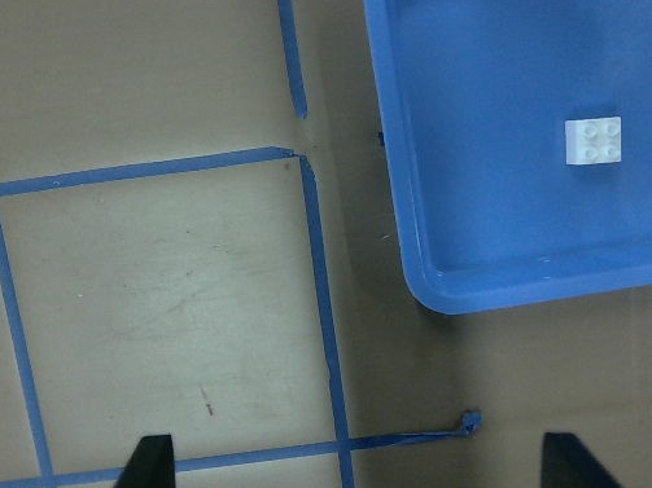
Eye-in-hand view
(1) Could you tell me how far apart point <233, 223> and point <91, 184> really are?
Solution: roughly 110 mm
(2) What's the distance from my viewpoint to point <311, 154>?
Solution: roughly 447 mm
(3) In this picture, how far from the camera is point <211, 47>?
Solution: roughly 432 mm
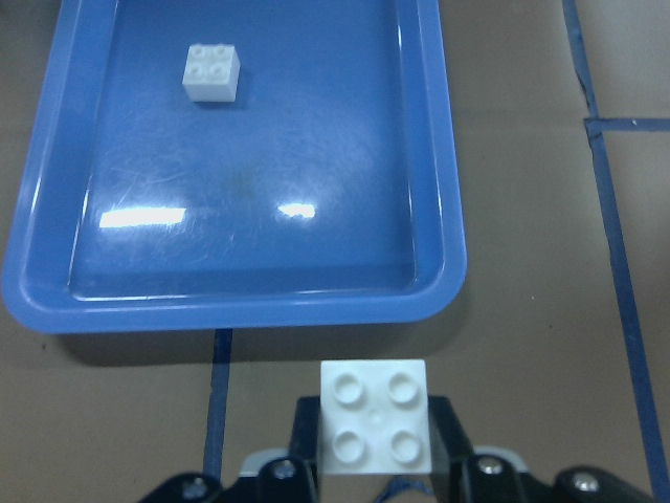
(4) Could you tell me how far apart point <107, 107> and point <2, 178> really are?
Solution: roughly 86 mm
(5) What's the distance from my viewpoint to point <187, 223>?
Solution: roughly 316 mm
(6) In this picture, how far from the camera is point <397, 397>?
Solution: roughly 145 mm
